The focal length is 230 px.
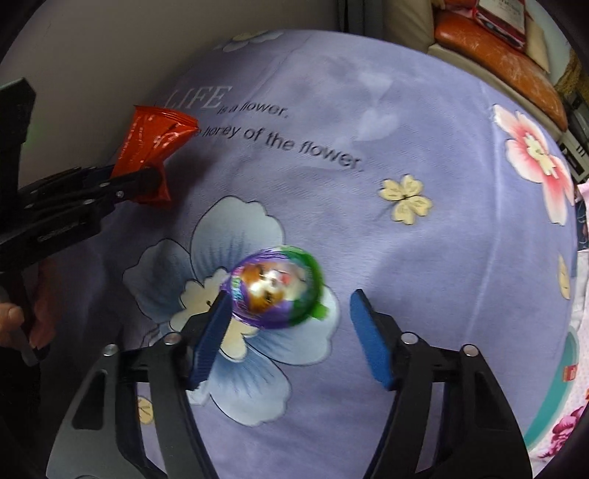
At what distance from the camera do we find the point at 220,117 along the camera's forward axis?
199mm

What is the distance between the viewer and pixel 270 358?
0.131 meters

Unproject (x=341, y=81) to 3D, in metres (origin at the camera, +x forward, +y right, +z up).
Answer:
(0.187, 0.052, 0.159)

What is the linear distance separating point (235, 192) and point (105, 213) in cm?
9.9

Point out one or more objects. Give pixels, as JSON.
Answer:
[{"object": "teal bin", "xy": [552, 405]}]

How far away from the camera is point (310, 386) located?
122 mm

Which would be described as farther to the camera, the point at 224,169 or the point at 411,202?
the point at 224,169

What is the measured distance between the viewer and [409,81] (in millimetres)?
176

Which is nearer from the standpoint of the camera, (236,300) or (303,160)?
(236,300)

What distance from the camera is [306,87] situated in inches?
7.53

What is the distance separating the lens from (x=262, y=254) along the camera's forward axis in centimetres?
13.6

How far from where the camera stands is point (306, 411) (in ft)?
0.381

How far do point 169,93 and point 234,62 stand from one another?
103 millimetres

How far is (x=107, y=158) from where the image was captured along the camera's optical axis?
0.846 ft

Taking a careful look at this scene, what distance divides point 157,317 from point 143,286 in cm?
3.0

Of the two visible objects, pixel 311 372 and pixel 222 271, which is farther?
pixel 222 271

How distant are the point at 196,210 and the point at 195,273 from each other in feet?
0.166

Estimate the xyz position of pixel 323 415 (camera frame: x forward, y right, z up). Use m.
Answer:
(0.114, 0.022, -0.116)
